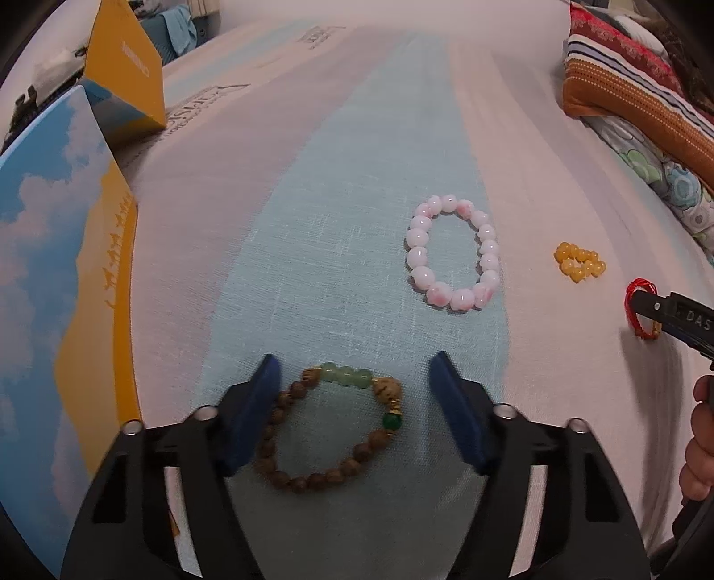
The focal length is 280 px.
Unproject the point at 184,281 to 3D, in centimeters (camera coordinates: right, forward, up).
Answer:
(-9.3, 13.0, 0.6)

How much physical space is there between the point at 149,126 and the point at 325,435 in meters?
0.361

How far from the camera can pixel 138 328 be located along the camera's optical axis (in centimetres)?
11.5

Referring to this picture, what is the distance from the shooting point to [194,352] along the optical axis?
11.2 cm

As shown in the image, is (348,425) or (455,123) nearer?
(348,425)

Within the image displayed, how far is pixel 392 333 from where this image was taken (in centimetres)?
12.2

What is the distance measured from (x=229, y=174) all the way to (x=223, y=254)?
0.080 m

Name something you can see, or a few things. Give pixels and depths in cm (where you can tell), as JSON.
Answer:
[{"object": "striped bedsheet", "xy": [313, 223], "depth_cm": 15.2}, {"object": "striped cushions", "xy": [634, 94]}]

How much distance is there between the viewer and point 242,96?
281mm

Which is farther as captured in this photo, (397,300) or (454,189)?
(454,189)

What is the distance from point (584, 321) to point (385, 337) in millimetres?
134

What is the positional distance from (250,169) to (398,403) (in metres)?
0.183

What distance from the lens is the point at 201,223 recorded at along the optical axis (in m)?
0.150

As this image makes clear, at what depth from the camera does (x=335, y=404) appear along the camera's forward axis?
0.346ft

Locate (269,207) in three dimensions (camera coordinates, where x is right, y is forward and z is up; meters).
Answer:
(-0.052, 0.158, 0.053)

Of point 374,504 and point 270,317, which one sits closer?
point 374,504

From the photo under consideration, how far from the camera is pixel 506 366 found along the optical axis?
11.5 centimetres

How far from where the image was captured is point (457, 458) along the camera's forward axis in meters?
0.095
